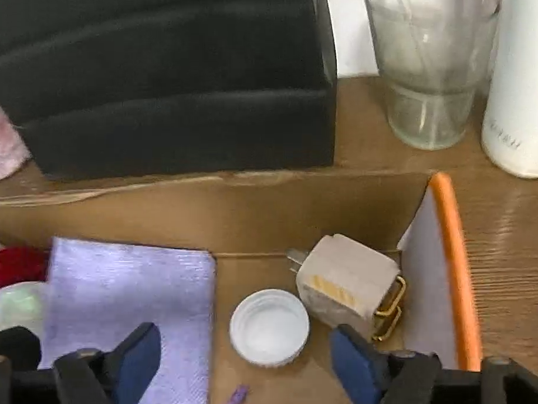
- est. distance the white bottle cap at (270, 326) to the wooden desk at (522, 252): 0.15 m
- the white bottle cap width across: 0.04 m
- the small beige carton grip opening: 0.05 m
